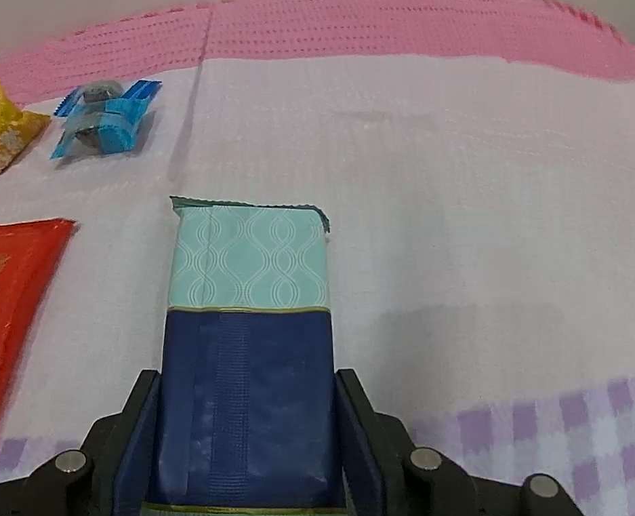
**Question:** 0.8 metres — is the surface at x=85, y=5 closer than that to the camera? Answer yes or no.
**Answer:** Yes.

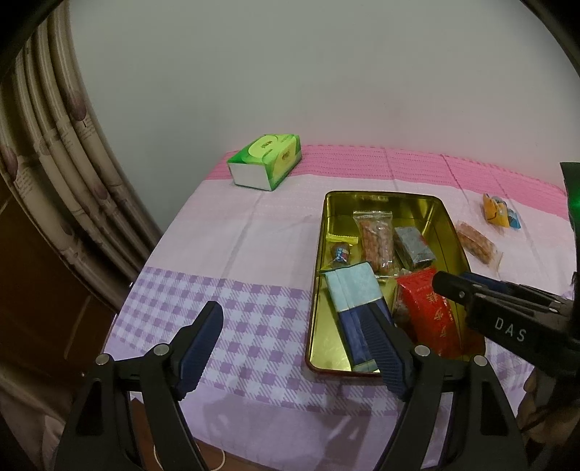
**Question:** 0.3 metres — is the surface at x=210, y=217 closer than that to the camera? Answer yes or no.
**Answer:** No.

